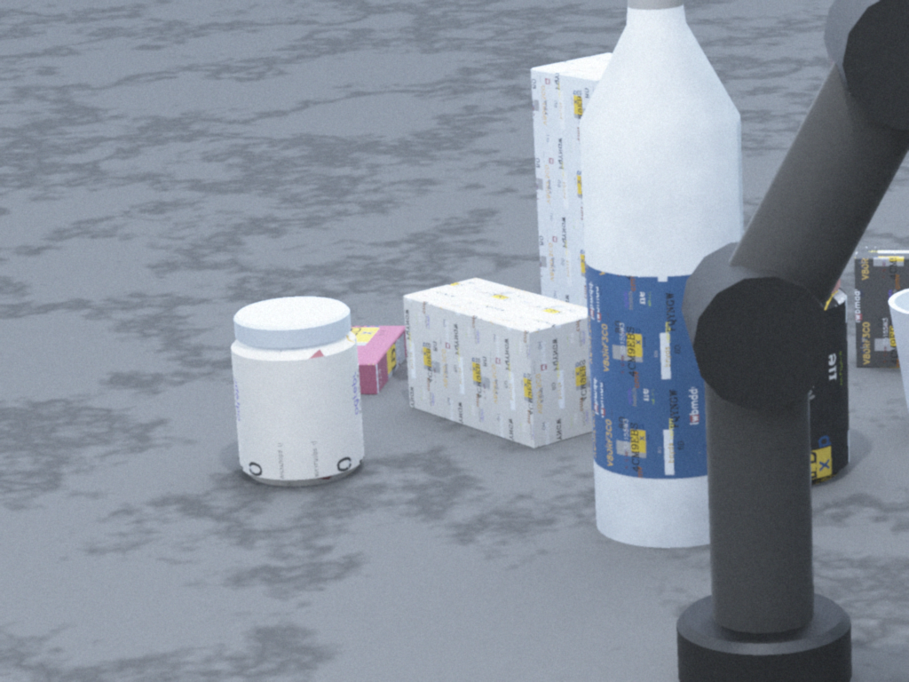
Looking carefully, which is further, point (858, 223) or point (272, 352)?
point (272, 352)

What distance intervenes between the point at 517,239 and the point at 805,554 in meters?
0.96

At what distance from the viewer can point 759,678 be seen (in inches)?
55.05

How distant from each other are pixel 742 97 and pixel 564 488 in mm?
1180

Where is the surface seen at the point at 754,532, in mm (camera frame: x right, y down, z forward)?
(142, 90, 1397)

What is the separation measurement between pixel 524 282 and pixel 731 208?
0.62m

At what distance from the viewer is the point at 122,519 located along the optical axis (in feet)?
5.69

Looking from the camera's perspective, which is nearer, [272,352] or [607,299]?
[607,299]

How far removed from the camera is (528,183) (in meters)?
2.54

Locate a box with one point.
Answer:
(500, 360)

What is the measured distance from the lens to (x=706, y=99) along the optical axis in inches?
62.41

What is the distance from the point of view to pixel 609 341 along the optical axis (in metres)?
1.62

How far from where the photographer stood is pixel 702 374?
4.479 ft

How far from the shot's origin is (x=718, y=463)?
140.0 cm

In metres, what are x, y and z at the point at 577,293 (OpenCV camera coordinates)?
(0.085, -0.033, 2.036)

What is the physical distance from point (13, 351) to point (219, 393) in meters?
0.21

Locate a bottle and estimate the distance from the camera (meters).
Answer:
[643,267], 1.596 meters

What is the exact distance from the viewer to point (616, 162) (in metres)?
1.59

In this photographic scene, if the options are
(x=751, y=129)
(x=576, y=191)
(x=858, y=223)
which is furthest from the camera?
(x=751, y=129)
